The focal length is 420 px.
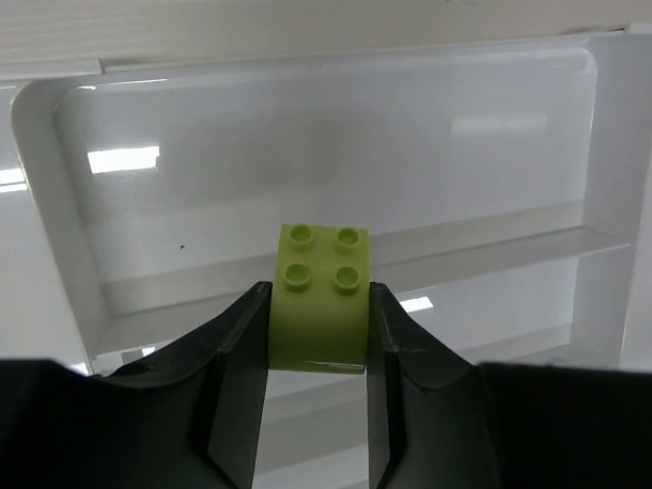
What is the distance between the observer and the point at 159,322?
19.1 cm

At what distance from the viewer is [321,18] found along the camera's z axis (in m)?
0.176

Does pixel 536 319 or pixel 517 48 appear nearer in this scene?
pixel 517 48

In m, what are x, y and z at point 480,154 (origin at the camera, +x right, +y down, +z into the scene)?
(0.079, -0.046, 0.214)

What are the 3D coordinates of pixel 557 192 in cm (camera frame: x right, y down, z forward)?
(13.0, -2.9, 23.3)

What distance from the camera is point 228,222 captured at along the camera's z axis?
191 millimetres

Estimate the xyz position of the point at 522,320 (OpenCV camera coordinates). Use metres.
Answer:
(0.120, 0.047, 0.255)

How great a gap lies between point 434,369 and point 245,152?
139mm

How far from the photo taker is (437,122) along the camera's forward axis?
0.203 meters

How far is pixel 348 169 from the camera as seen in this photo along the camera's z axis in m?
0.198

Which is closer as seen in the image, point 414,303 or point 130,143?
point 130,143

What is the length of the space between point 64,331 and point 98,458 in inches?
6.70

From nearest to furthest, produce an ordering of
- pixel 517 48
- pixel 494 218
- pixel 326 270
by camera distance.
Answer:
1. pixel 326 270
2. pixel 517 48
3. pixel 494 218

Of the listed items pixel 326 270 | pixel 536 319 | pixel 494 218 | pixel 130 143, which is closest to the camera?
pixel 326 270

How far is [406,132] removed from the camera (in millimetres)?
200

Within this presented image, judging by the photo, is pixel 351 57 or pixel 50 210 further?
pixel 351 57

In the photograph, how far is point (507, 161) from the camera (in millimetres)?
219

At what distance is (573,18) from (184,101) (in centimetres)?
19.2

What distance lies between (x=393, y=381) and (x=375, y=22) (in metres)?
0.168

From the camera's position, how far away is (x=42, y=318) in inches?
7.27

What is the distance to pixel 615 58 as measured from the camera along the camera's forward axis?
20.7 centimetres

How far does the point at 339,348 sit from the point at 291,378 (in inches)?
4.08

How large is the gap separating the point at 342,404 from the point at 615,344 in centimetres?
16.2
